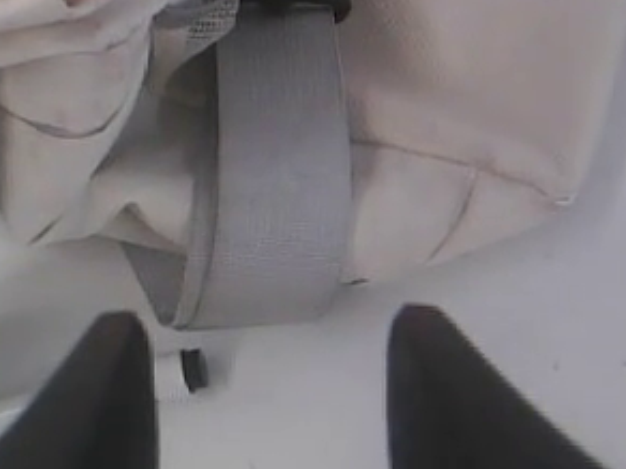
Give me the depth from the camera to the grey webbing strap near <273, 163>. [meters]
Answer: 0.302 metres
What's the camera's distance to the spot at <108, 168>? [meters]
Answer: 0.303 metres
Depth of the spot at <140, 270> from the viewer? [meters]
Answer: 0.346 metres
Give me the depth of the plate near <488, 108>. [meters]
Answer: I don't see a plate.
